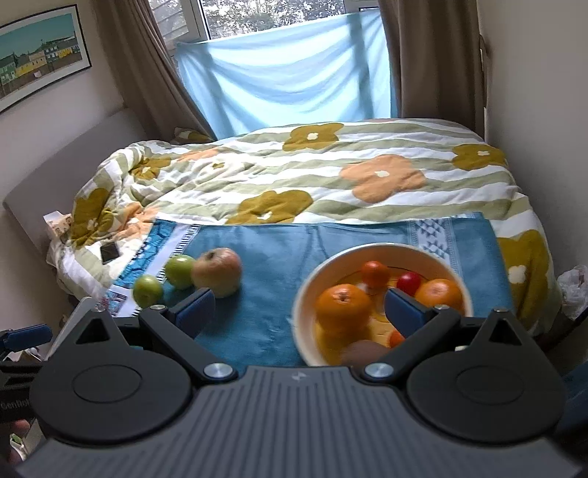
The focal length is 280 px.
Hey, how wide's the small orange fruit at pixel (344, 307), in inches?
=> 2.4 inches
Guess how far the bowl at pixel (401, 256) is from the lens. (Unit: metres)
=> 0.345 metres
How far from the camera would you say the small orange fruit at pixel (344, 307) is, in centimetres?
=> 27.2 centimetres
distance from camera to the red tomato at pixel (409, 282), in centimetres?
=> 30.3 centimetres
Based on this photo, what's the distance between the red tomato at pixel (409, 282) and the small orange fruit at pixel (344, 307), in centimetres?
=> 9.2 centimetres
